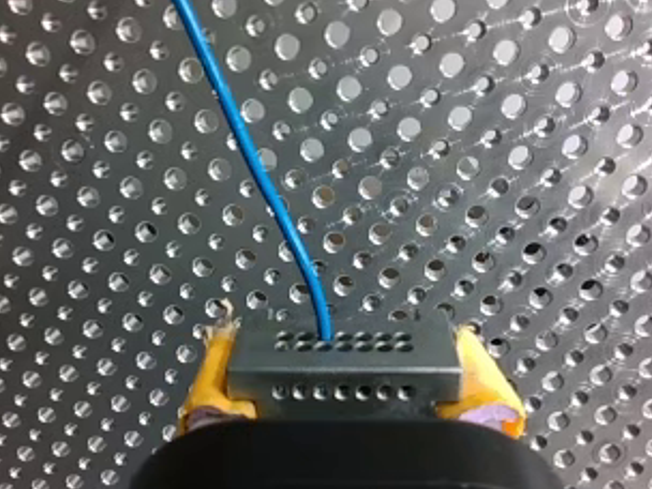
> Estimate the true distance between the connector seen at x=344, y=361 and point x=219, y=389.
1. 3.5 cm
2. 2.3 cm
2. 2.3 cm
> How do point x=58, y=423 and the connector seen at x=344, y=361 compare, which is closer to the camera?
1. point x=58, y=423
2. the connector seen at x=344, y=361
2. the connector seen at x=344, y=361
> Answer this for the image: point x=219, y=389 closer to the camera than point x=299, y=142?
1. No
2. Yes
2. Yes
> Where along the depth axis is point x=104, y=24, counting from the camera?
1. 25.9 cm
2. 43.7 cm
3. 73.7 cm
4. 124.4 cm
1. 25.9 cm
> Estimate the distance from the camera to point x=462, y=161.
1. 113.6 cm
2. 25.8 cm
3. 42.3 cm
4. 69.3 cm
2. 25.8 cm
> what is distance of point x=522, y=451 to the camera
1. 3.8 cm
2. 12.4 cm
3. 5.6 cm
4. 8.4 cm
4. 8.4 cm
